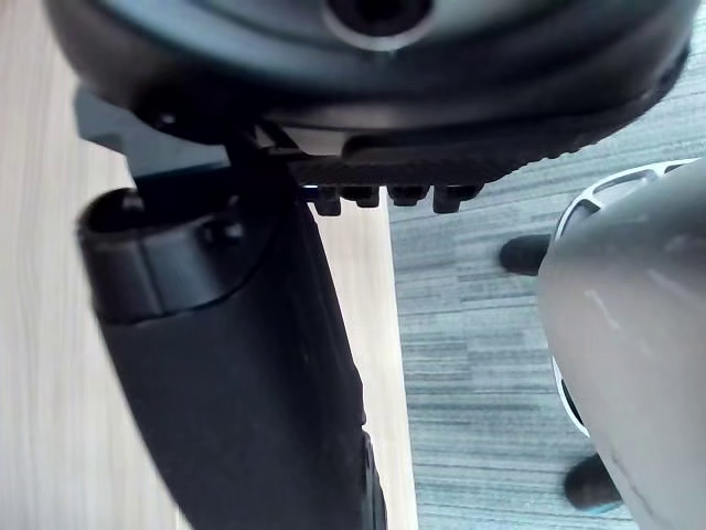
Are the camera and the surface at (521,267) separated by more than 100 cm?
no
In this photo, does the surface at (494,409) lie less than 80 cm from the point the shot was taken from?
yes
The surface at (405,29) is how far from the camera?
4 cm
How long would a straight line from the surface at (637,158) to the surface at (417,343) be?
47 cm
Which of these is closer to the viewer: the surface at (417,343) or the surface at (536,395)?
the surface at (536,395)
